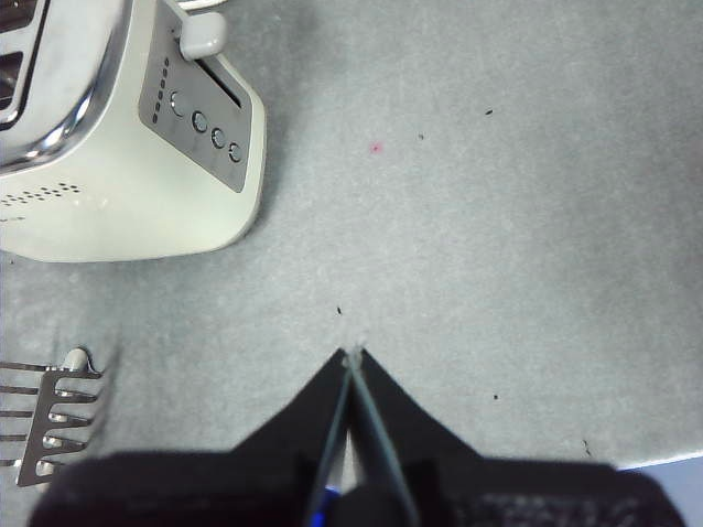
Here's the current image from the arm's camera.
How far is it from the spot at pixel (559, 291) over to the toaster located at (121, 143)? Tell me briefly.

Approximately 10.9 inches.

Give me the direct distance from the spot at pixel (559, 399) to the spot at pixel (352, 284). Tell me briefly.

The distance is about 6.2 inches.

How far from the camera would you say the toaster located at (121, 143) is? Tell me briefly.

Roughly 10.7 inches from the viewpoint.

